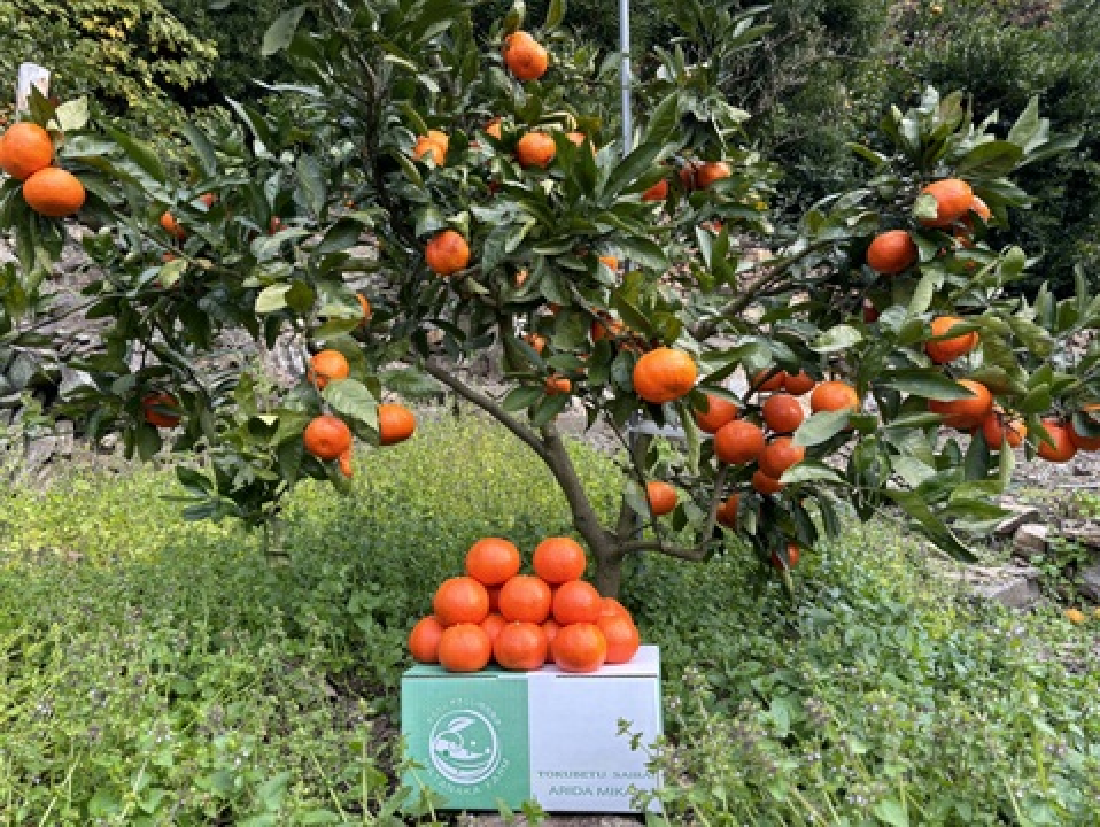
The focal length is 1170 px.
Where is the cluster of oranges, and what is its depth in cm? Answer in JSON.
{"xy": [524, 614], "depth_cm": 154.0}
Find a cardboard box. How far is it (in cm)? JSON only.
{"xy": [533, 736], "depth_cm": 148.7}
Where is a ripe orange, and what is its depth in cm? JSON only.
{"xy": [664, 375], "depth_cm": 136.8}
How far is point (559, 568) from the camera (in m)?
1.578
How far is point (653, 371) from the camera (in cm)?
137.7
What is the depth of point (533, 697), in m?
1.485
